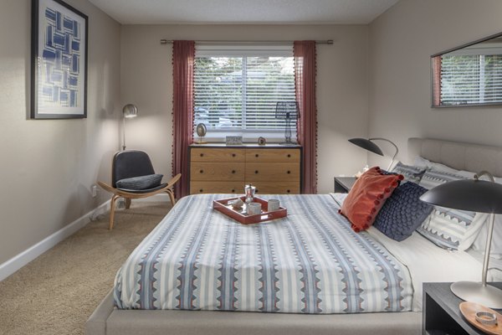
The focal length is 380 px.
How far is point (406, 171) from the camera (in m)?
2.719
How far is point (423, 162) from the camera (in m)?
3.038
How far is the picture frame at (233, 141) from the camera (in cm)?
509.8
